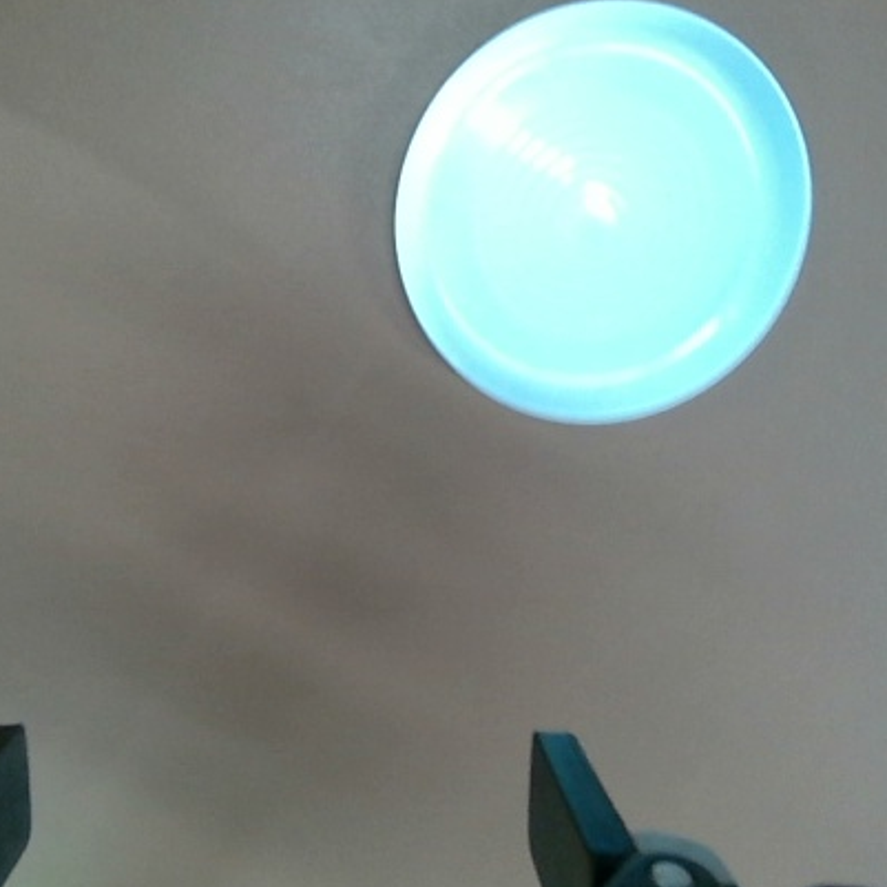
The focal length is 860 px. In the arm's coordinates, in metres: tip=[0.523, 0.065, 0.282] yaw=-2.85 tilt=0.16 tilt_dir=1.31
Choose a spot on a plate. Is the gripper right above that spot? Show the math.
Plate: pixel (600, 222)
Spot straight below the gripper: (364, 417)
Gap right in the picture ~ 0.112 m
Gap up in the picture ~ 0.096 m
Picture right, in the arm's axes = (cos(yaw), sin(yaw)) = (cos(-2.85), sin(-2.85)) = (-0.958, -0.287)
Picture up, in the arm's axes = (-sin(yaw), cos(yaw)) = (0.287, -0.958)
Move = gap right * picture right + gap up * picture up = 0.112 * (-0.958, -0.287) + 0.096 * (0.287, -0.958) = (-0.080, -0.124) m
Goal = tip + move = (0.523, 0.065) + (-0.080, -0.124) = (0.443, -0.059) m
Distance to move = sqrt((-0.080)**2 + (-0.124)**2) = 0.148 m
Lined up (within 0.02 m)? 0.148 >= 0.02, so no
